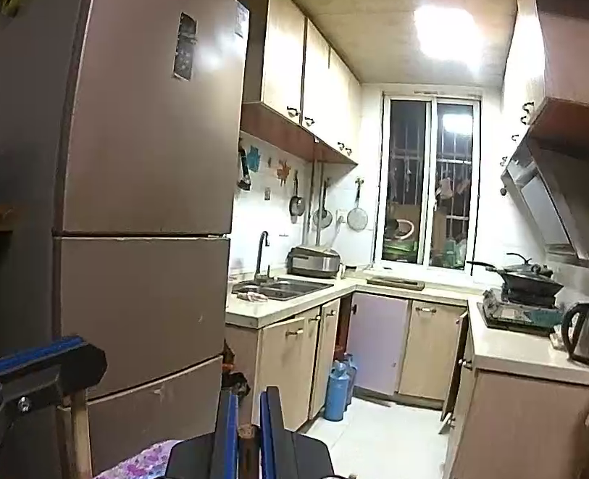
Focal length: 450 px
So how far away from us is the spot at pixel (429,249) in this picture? 3.38m.
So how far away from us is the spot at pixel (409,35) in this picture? 2.40m.
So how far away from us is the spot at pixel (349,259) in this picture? 3.44m.
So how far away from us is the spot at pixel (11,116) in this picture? 0.87m.
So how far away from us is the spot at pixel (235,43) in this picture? 1.17m.
